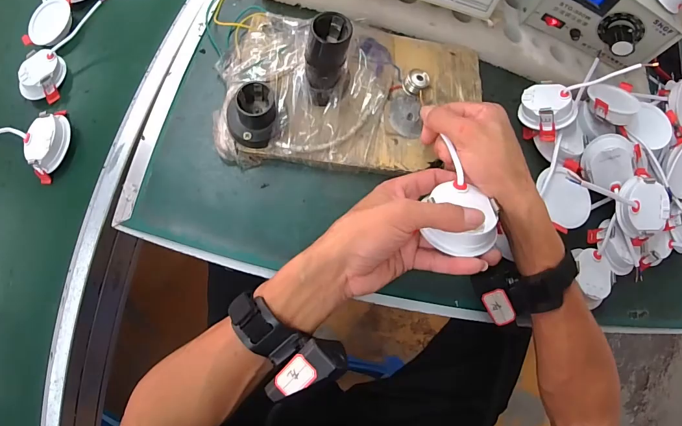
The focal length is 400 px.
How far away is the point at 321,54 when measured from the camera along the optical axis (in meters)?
0.34

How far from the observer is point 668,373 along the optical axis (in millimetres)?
1268

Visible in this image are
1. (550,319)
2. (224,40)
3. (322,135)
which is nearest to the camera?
(550,319)

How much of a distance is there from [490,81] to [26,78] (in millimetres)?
591

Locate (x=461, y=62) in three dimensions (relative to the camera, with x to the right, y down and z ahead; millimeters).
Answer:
(140, -173, 424)

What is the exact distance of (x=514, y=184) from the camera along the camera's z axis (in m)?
0.30

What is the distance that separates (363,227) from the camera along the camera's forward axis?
285 mm

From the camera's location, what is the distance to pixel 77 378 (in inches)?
13.95

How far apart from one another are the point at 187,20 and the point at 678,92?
0.65 metres

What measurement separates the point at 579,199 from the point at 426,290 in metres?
0.20

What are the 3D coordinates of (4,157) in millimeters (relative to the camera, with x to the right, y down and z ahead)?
(-442, -51, 379)

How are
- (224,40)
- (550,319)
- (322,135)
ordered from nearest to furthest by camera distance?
(550,319), (322,135), (224,40)

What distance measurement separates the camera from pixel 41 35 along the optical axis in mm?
398

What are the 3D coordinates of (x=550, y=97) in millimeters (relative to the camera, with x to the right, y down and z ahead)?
(235, -124, 389)

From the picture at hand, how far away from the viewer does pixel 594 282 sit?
370 mm

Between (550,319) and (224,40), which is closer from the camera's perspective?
(550,319)

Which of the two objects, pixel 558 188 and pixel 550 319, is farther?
pixel 558 188

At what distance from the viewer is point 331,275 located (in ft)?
0.96

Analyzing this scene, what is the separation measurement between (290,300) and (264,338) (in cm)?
3.7

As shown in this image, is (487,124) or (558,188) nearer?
(487,124)

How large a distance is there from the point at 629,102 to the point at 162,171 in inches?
21.19

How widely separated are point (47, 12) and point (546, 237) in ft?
2.19

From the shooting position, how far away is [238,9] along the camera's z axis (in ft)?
1.40
